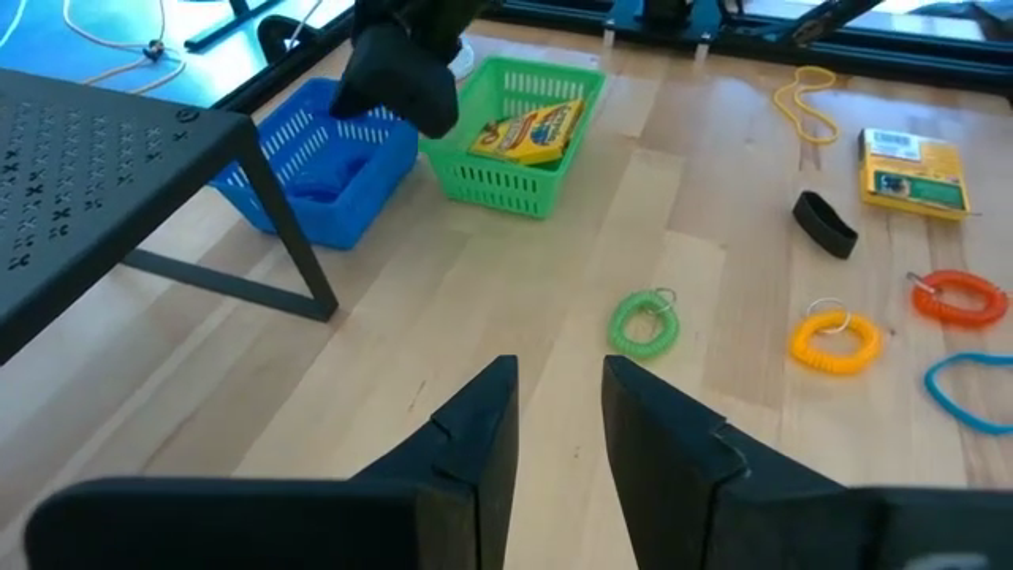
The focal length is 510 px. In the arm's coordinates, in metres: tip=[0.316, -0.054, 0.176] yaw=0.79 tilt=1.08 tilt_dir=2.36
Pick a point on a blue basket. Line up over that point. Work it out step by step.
Blue basket: at (342, 160)
Going straight down, the gripper lands: below the picture
Error right in the picture ≈ -0.164 m
Error up in the picture ≈ 0.340 m
Picture right, in the arm's axes = (cos(yaw), sin(yaw)) = (cos(0.79), sin(0.79)) = (0.704, 0.710)
Picture up, in the arm's axes = (-sin(yaw), cos(yaw)) = (-0.710, 0.704)
Move = error right × picture right + error up × picture up = -0.164 × (0.704, 0.710) + 0.340 × (-0.710, 0.704) = (-0.357, 0.123) m
New position = tip + move = (0.316, -0.054) + (-0.357, 0.123) = (-0.041, 0.069) m
Length of the move = √((-0.357)² + 0.123²) = 0.378 m
Lined up before moving (within 0.02 m)? 0.378 ≥ 0.02, so no
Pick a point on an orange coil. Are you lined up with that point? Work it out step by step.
Orange coil: at (952, 279)
Going straight down, the gripper lands: below the picture
Error right in the picture ≈ 0.299 m
Error up in the picture ≈ 0.186 m
Picture right, in the arm's axes = (cos(yaw), sin(yaw)) = (cos(0.79), sin(0.79)) = (0.704, 0.710)
Picture up, in the arm's axes = (-sin(yaw), cos(yaw)) = (-0.710, 0.704)
Move = error right × picture right + error up × picture up = 0.299 × (0.704, 0.710) + 0.186 × (-0.710, 0.704) = (0.078, 0.343) m
New position = tip + move = (0.316, -0.054) + (0.078, 0.343) = (0.394, 0.289) m
Length of the move = √(0.078² + 0.343²) = 0.352 m
Lined up (within 0.02 m)? 0.352 ≥ 0.02, so no
